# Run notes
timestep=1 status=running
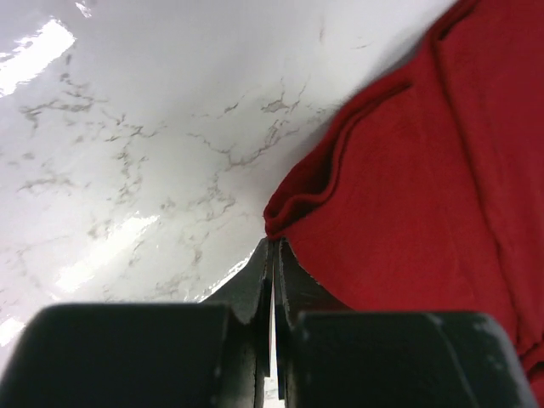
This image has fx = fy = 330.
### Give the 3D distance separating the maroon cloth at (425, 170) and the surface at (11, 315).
238 millimetres

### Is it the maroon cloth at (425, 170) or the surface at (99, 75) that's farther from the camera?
The maroon cloth at (425, 170)

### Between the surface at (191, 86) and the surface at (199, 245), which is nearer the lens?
The surface at (191, 86)

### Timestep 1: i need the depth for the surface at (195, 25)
133 millimetres

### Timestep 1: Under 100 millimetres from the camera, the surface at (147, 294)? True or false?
False

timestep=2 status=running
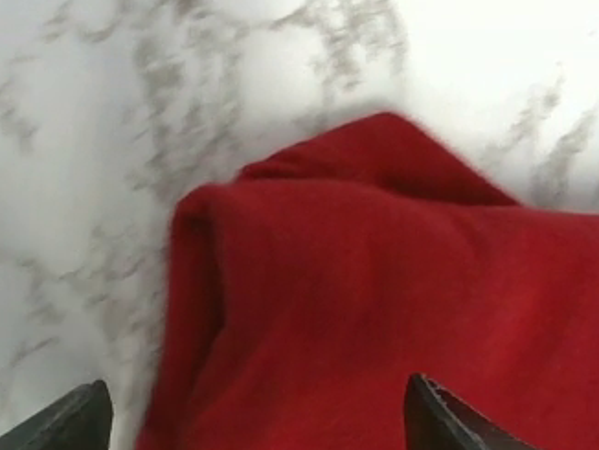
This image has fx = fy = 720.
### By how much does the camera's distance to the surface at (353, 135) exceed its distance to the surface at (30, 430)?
53 millimetres

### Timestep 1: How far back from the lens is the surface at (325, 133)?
177 millimetres

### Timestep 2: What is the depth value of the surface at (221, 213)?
143 millimetres

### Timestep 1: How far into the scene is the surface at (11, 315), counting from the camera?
152 millimetres

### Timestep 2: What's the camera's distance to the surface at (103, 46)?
135 millimetres

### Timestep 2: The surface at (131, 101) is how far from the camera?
139 millimetres

